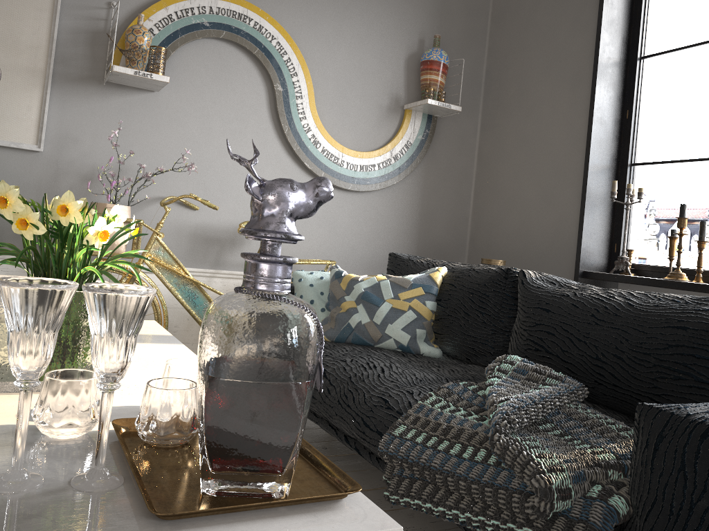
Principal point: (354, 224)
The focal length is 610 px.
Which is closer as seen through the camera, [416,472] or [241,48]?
[416,472]

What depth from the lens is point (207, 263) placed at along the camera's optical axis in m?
3.28

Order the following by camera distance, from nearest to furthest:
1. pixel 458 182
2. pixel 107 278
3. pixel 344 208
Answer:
pixel 107 278 → pixel 344 208 → pixel 458 182

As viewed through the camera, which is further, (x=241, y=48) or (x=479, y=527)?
(x=241, y=48)

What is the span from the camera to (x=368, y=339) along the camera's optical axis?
240 cm

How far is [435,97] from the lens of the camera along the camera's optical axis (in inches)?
149

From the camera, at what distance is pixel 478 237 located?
159 inches

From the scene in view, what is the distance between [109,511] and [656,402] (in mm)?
1426

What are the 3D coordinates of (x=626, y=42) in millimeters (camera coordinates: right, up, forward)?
(1506, 1003, 3387)

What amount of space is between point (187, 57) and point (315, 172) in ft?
3.04

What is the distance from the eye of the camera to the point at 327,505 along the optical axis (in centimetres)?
71

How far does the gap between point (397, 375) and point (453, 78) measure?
101 inches

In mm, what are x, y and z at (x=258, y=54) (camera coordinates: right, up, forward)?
(-526, 926, 3358)

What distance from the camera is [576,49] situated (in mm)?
3471

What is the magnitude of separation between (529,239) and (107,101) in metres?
2.44

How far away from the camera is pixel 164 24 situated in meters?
3.12

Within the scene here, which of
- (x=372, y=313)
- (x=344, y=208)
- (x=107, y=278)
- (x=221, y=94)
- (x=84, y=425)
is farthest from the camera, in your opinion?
(x=344, y=208)

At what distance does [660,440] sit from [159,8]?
9.65ft

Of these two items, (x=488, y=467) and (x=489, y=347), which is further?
(x=489, y=347)

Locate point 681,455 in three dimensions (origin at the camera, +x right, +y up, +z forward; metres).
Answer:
(0.54, -0.38, 1.01)

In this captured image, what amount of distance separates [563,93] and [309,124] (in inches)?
58.0

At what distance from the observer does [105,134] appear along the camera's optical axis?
3031mm

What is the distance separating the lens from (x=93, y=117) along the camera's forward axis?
3.00 meters
